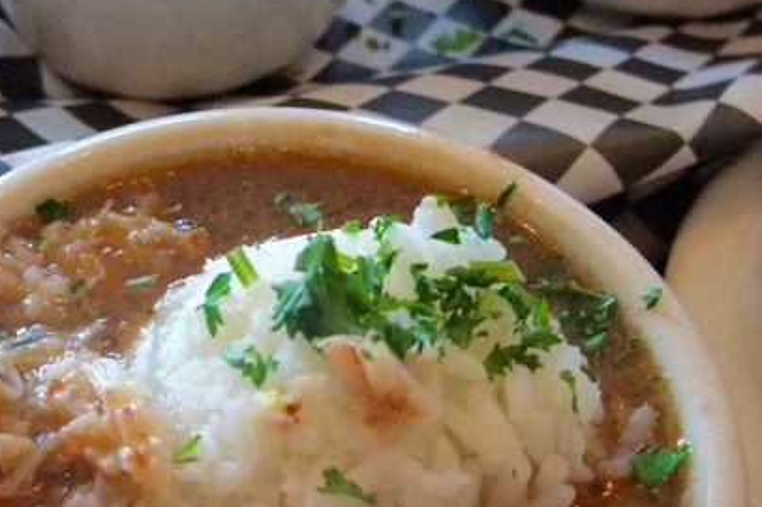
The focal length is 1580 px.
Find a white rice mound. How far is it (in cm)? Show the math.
Position in the image: (346, 427)
Edge pixels: (132, 374), (582, 457)
Size in pixels = sqrt((582 - 132)^2 + (457 - 374)^2) = 458 px
True size ≈ 5.0 cm
Distance = focal length * true size / size in pixels = 1580 * 5.0 / 458 = 17.2 cm
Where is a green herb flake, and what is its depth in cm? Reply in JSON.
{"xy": [214, 299], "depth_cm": 18.5}
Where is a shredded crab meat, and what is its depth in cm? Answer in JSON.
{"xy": [34, 408], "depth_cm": 18.4}
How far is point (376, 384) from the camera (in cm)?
16.4
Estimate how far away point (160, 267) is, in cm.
20.5
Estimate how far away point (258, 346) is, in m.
0.178
